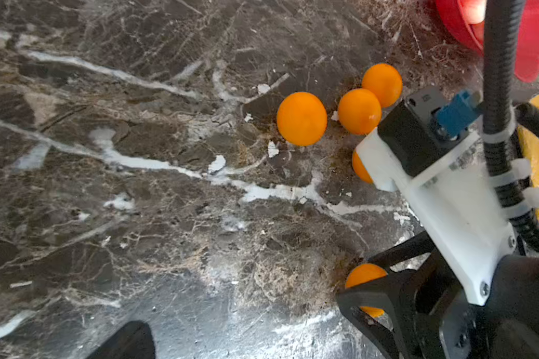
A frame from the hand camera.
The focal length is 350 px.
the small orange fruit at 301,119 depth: 22.0 cm
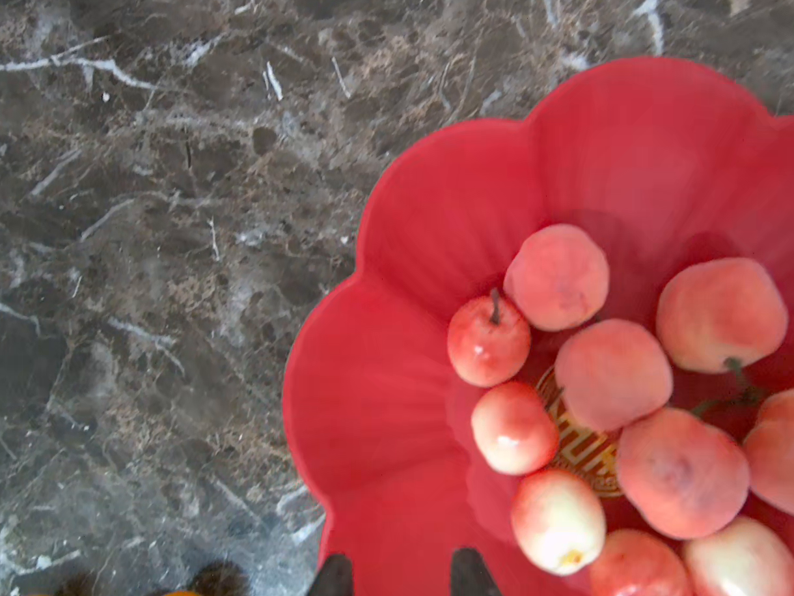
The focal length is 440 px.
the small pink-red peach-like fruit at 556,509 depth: 16.6 cm
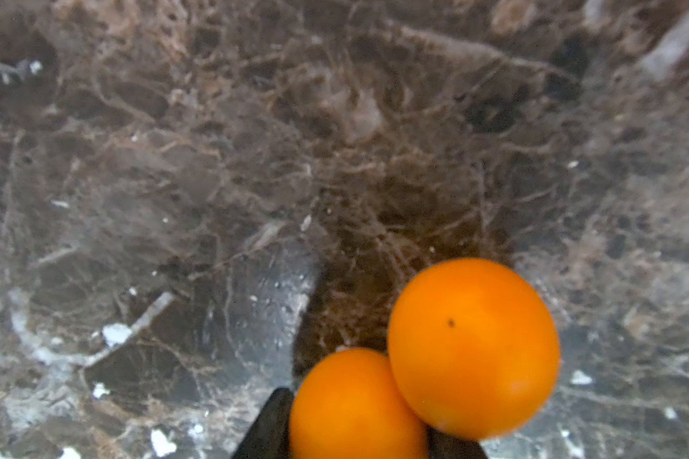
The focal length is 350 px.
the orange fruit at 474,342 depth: 6.3 cm
